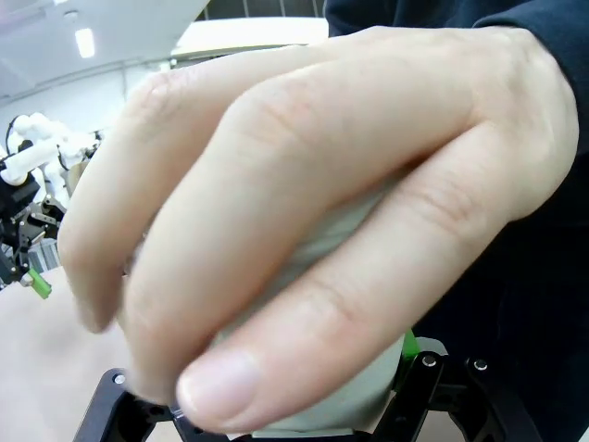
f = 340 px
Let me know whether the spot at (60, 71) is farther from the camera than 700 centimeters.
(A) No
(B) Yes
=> A
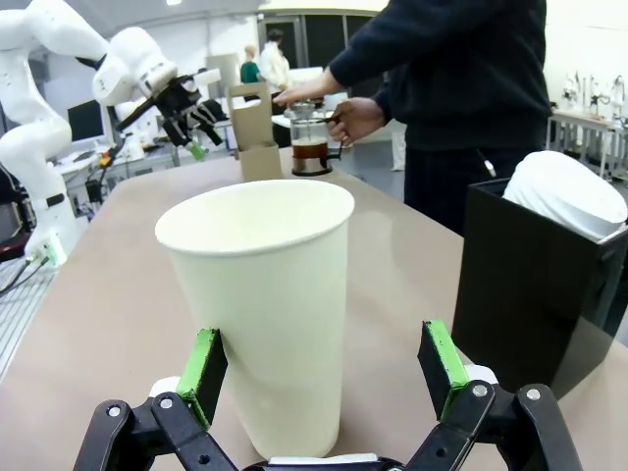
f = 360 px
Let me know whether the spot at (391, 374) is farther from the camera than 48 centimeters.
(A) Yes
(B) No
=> B
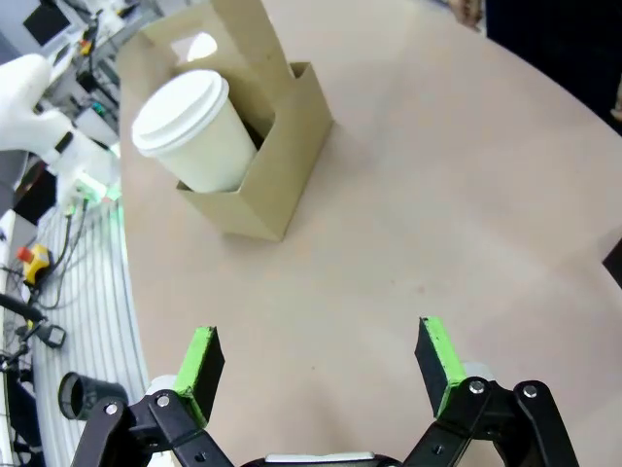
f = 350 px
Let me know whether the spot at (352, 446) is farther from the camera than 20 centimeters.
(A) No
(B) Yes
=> B
